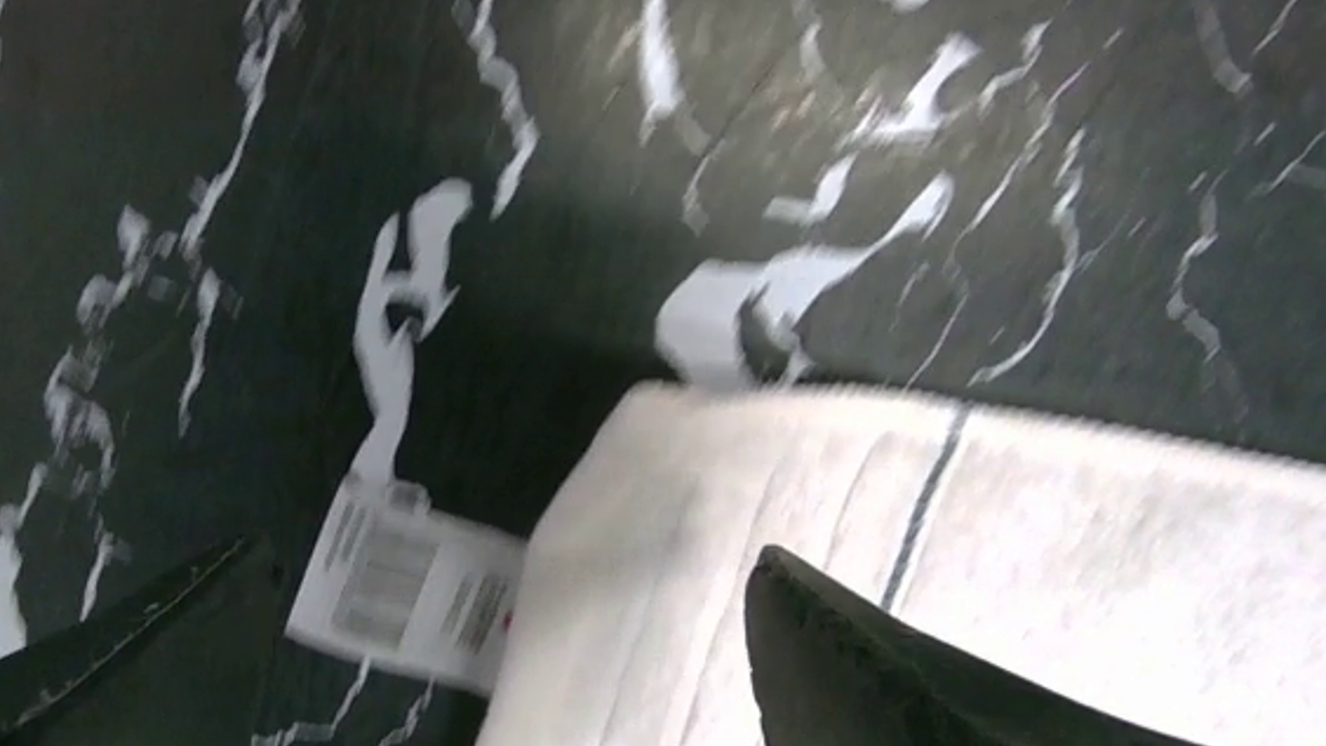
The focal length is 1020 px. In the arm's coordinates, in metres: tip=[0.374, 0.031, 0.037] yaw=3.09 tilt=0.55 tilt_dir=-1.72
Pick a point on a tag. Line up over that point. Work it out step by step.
Tag: pixel (414, 573)
Spot straight below the gripper: (499, 511)
Gap right in the picture ≈ -0.015 m
Gap up in the picture ≈ -0.012 m
Picture right, in the arm's axes = (cos(yaw), sin(yaw)) = (cos(3.09), sin(3.09)) = (-0.999, 0.052)
Picture up, in the arm's axes = (-sin(yaw), cos(yaw)) = (-0.052, -0.999)
Move = gap right × picture right + gap up × picture up = -0.015 × (-0.999, 0.052) + (-0.012) × (-0.052, -0.999) = (0.016, 0.011) m
Target = tip + move = (0.374, 0.031) + (0.016, 0.011) = (0.390, 0.042) m
Distance to move = √(0.016² + 0.011²) = 0.019 m
Already lined up (within 0.02 m)? 0.019 < 0.02, so yes
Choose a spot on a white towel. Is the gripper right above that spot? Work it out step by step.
White towel: pixel (1266, 601)
Spot straight below the gripper: (499, 511)
Gap right in the picture ≈ 0.137 m
Gap up in the picture ≈ -0.021 m
Picture right, in the arm's axes = (cos(yaw), sin(yaw)) = (cos(3.09), sin(3.09)) = (-0.999, 0.052)
Picture up, in the arm's axes = (-sin(yaw), cos(yaw)) = (-0.052, -0.999)
Move = gap right × picture right + gap up × picture up = 0.137 × (-0.999, 0.052) + (-0.021) × (-0.052, -0.999) = (-0.136, 0.028) m
Target = tip + move = (0.374, 0.031) + (-0.136, 0.028) = (0.238, 0.059) m
Distance to move = √((-0.136)² + 0.028²) = 0.139 m
Lined up (within 0.02 m)? 0.139 ≥ 0.02, so no
